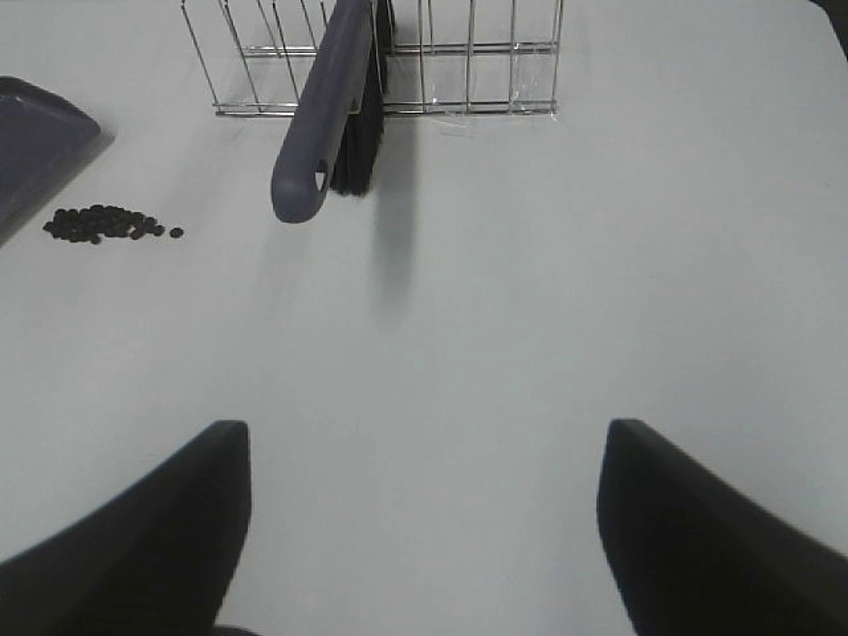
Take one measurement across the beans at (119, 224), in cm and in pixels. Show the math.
Physical size: about 9.3 cm
Edges: (44, 224), (160, 224)
Size in pixels = 160 - 44 = 116 px
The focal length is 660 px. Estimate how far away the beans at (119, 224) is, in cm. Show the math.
Distance = focal length * physical size / size in pixels = 660 * 9.3 / 116 = 52.9 cm
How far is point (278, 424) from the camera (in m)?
0.430
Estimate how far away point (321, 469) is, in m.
0.413
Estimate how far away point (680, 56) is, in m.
0.593
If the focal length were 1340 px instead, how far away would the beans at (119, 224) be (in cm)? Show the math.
Distance = focal length * physical size / size in pixels = 1340 * 9.3 / 116 = 107.4 cm
